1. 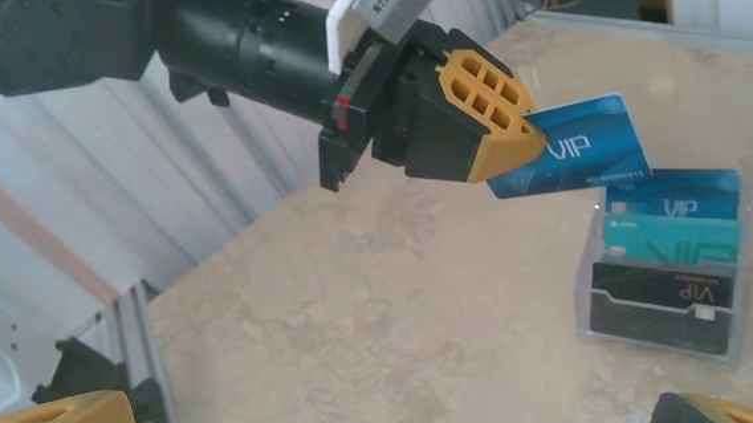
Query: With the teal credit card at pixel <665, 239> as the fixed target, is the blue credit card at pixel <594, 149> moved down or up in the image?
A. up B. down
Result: B. down
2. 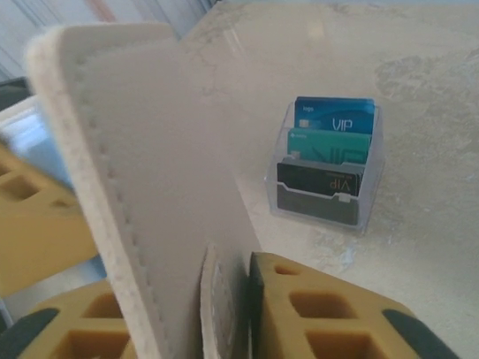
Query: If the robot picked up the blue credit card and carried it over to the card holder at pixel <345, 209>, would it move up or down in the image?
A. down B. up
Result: A. down
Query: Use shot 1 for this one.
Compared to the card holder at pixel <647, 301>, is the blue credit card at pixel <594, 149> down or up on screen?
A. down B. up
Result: B. up
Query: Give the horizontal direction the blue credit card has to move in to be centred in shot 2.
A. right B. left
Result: B. left
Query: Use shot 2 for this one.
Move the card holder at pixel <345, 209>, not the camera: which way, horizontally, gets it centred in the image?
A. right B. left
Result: B. left
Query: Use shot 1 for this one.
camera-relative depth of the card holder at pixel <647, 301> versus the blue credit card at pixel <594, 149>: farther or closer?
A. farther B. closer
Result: A. farther
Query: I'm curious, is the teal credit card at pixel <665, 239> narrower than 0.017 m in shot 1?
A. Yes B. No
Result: B. No
